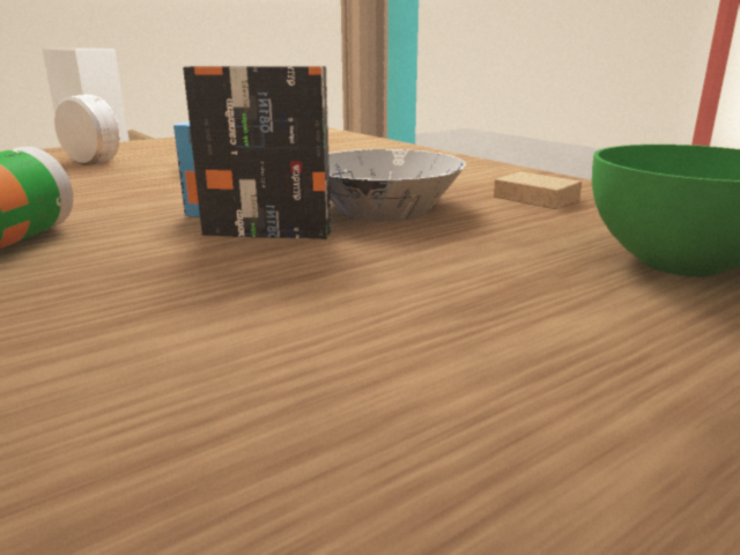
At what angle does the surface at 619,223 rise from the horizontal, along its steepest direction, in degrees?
63°.
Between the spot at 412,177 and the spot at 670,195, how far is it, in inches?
11.1 in.
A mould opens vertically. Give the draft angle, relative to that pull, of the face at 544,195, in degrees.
0°.
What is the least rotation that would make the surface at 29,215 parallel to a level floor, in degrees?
75°.
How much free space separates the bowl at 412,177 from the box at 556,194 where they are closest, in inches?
2.0 in.
